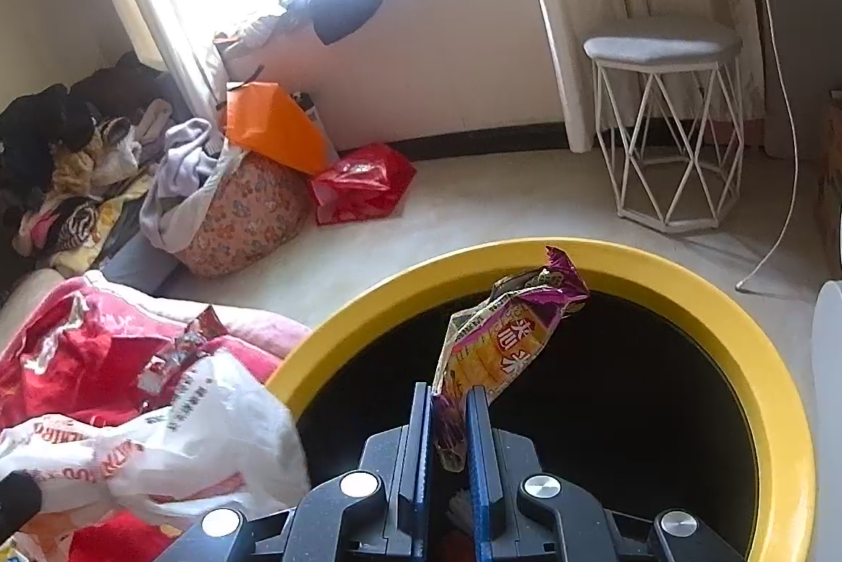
Not the length, the width: how wide is the red bag in m? Format: JSON
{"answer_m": 0.37}

Where along the depth axis is the red bag, counting from the camera in m? Format: JSON
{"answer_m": 1.46}

